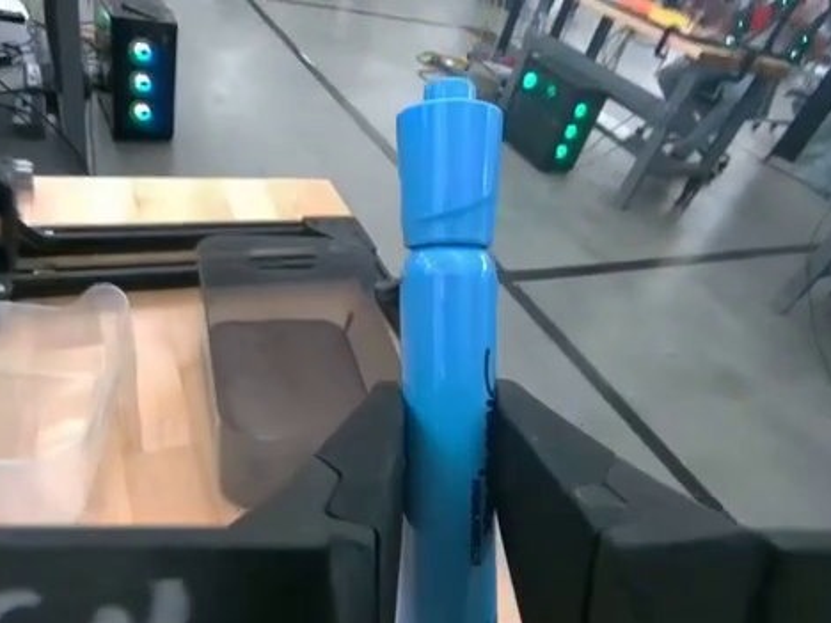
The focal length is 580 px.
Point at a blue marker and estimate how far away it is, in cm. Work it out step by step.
Location: (450, 125)
Endpoints: (403, 358), (494, 358)
Size in the image = 494 - 403 = 91 px
Actual size ≈ 1.5 cm
Distance from the camera = focal length × actual size / size in the image = 580 × 1.5 / 91 = 9.6 cm
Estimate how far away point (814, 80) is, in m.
4.33
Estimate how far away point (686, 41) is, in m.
2.56
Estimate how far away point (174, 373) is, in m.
0.43
